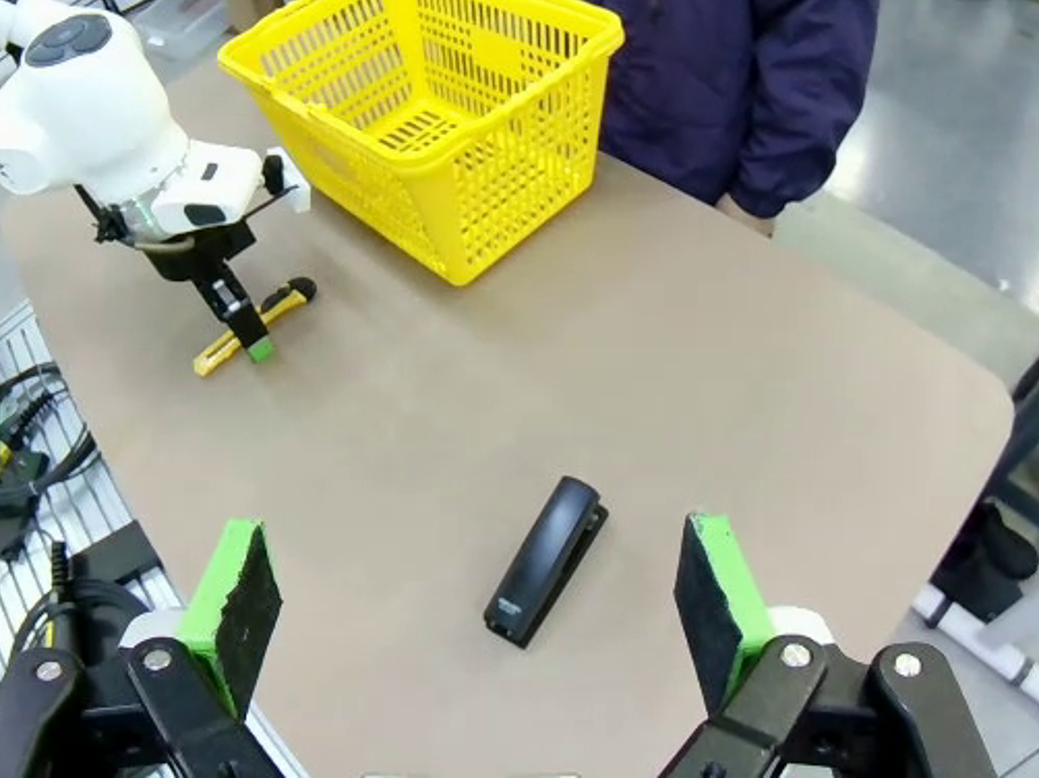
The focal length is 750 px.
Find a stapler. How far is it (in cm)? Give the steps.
Location: (549, 557)
Endpoints: (500, 637), (591, 486)
Span in the image = √((591 - 500)² + (637 - 486)²) = 176 px
True span ≈ 11.8 cm
Distance from the camera = focal length · true span / span in the image = 750 · 11.8 / 176 = 50.3 cm
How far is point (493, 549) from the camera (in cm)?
53.1
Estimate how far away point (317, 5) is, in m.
0.771
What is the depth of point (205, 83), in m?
1.094
